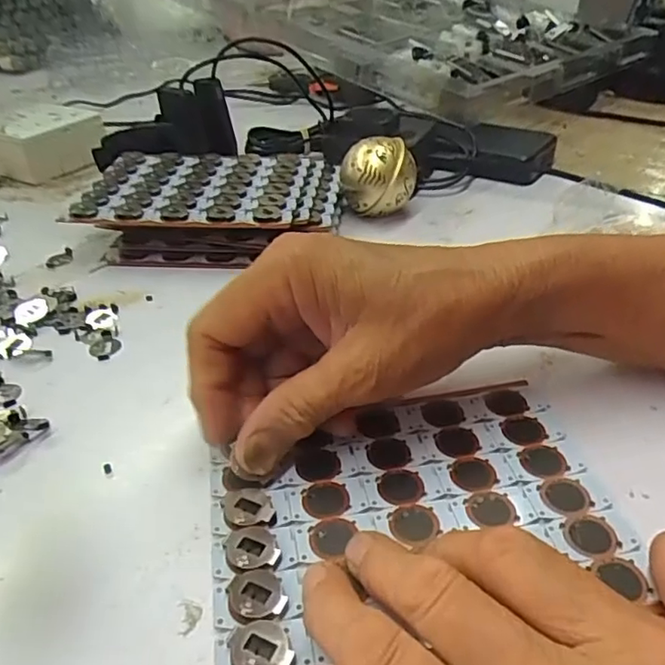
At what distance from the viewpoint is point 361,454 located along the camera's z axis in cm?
25.3

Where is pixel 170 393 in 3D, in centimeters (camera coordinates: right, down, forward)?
(-7.8, 3.0, 28.9)

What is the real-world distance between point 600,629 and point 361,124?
401 mm

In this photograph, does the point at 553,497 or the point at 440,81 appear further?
the point at 440,81

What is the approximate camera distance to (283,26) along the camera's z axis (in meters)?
0.628

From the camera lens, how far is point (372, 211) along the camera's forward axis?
43.6 centimetres

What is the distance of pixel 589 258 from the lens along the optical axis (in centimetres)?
24.0

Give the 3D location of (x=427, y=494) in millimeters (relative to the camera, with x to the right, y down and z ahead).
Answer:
(37, 63, 236)

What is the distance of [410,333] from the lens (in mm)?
219

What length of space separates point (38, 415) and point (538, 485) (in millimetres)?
224

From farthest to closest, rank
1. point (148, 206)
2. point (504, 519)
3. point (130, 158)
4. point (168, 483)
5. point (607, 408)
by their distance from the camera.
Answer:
1. point (130, 158)
2. point (148, 206)
3. point (607, 408)
4. point (168, 483)
5. point (504, 519)

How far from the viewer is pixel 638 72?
67.5 centimetres

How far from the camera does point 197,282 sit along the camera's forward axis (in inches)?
14.87

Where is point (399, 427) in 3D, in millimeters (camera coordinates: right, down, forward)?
(30, 42, 264)

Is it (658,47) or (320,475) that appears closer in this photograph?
(320,475)

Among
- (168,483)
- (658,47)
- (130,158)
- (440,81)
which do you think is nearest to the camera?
(168,483)

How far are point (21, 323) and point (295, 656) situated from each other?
247mm

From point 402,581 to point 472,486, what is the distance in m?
0.080

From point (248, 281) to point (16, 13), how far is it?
33.60 inches

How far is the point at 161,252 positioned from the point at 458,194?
0.240 meters

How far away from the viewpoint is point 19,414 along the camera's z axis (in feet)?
0.911

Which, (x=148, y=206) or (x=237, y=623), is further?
(x=148, y=206)

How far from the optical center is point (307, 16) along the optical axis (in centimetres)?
69.2
